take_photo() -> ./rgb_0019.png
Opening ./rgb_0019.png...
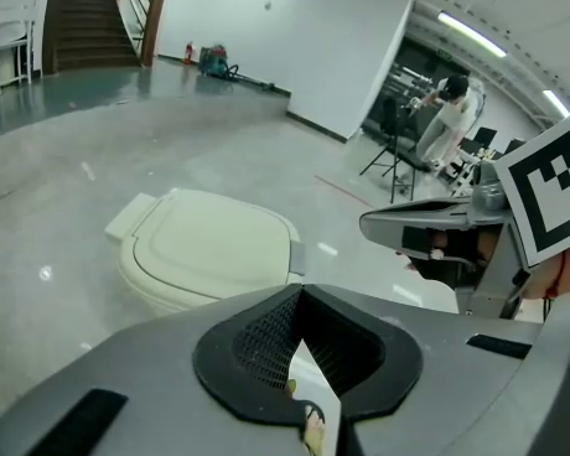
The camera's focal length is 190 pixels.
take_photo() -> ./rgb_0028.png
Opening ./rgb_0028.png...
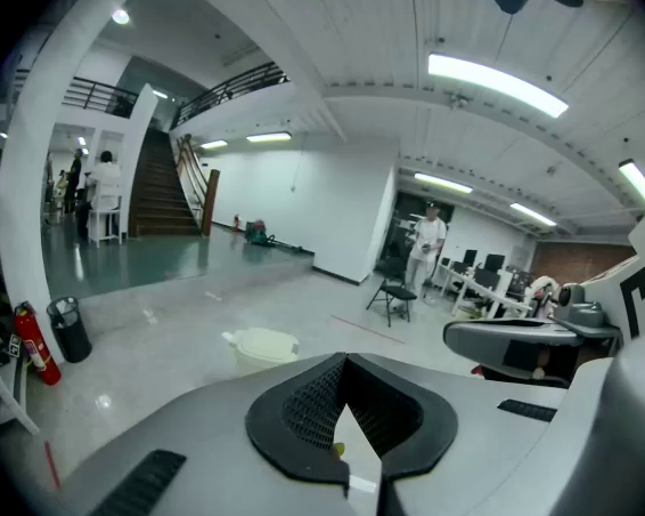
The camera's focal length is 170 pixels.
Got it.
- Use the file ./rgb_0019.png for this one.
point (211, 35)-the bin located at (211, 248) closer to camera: bin located at (211, 248)
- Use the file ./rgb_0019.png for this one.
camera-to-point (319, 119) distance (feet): 7.6
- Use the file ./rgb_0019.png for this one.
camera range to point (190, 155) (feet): 3.5
